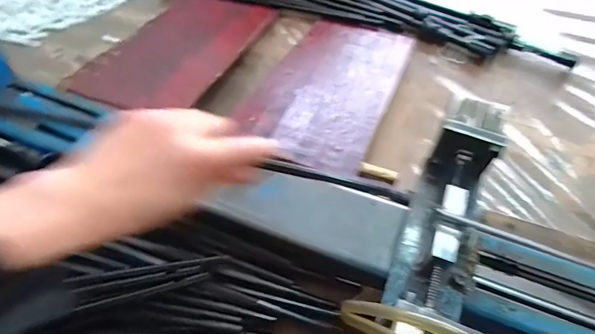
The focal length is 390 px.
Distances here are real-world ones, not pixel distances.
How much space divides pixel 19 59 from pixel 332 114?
0.517 m

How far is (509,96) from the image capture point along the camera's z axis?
58.2cm

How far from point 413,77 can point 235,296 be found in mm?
424

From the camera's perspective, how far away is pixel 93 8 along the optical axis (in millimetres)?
688

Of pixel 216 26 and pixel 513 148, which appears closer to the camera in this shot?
pixel 513 148

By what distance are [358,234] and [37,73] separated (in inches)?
22.27

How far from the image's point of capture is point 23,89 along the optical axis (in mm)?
485

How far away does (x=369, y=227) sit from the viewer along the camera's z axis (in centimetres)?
38.4

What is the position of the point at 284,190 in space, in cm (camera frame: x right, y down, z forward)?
(-1.3, 2.4, 40.0)

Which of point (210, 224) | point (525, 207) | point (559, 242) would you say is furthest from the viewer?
point (525, 207)

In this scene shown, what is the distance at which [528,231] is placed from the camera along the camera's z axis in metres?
0.451

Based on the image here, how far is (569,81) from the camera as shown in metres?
0.612

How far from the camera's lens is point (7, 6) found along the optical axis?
678 mm

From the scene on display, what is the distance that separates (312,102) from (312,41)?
0.167m

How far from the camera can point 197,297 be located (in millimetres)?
373

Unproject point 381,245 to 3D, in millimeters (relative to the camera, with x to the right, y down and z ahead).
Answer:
(81, 76, 375)

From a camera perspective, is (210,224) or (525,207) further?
(525,207)

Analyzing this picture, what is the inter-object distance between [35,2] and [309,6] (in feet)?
1.606

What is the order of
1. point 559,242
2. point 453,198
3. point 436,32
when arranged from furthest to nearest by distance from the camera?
point 436,32 > point 559,242 > point 453,198

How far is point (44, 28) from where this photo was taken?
2.161 feet

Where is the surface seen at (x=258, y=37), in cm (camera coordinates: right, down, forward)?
(-6.3, -21.0, 62.5)

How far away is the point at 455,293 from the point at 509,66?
457 millimetres

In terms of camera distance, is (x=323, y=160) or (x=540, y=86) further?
(x=540, y=86)
